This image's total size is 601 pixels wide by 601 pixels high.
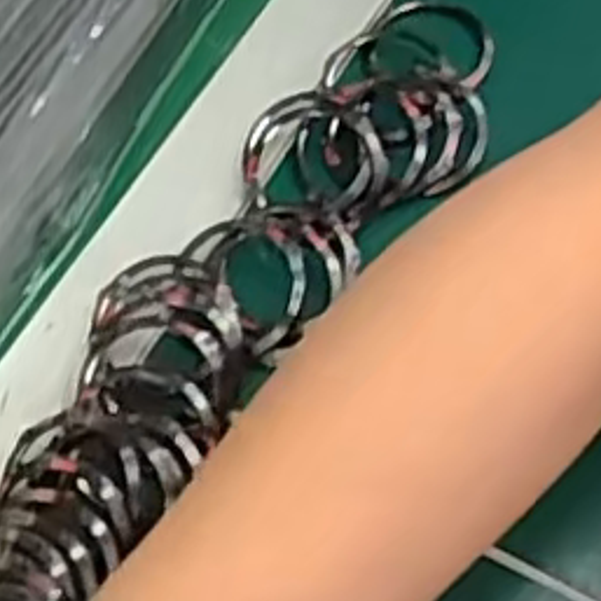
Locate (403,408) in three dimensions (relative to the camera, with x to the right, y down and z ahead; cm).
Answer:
(2.4, 2.5, 30.4)

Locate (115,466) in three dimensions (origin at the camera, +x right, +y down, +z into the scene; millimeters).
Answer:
(-53, 48, 387)

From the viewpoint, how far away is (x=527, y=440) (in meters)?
0.312

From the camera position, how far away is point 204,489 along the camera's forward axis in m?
0.302

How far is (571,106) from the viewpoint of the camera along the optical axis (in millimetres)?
535

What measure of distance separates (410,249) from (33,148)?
0.171 m

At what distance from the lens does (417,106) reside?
45.3 cm

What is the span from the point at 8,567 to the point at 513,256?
6.62 inches

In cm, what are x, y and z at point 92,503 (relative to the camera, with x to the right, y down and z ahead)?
(-5.9, 5.8, 38.3)

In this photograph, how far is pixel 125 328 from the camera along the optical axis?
0.417m

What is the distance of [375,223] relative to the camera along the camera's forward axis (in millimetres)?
440

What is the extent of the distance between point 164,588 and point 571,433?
0.101 m

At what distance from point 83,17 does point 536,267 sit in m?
0.198

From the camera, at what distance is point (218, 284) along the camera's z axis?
0.430 meters

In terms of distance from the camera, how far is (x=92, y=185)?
18.41 inches

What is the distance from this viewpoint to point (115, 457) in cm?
38.8
